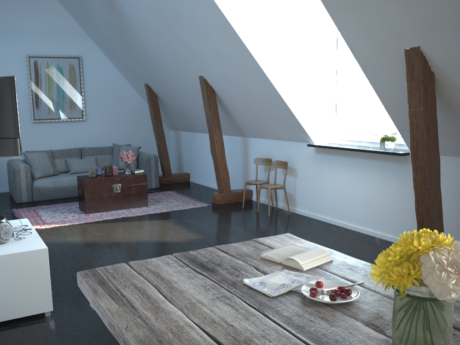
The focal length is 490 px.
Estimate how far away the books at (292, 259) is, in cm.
217.4
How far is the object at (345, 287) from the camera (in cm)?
177.3
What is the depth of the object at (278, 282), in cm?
187.1
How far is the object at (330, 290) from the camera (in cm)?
172.8
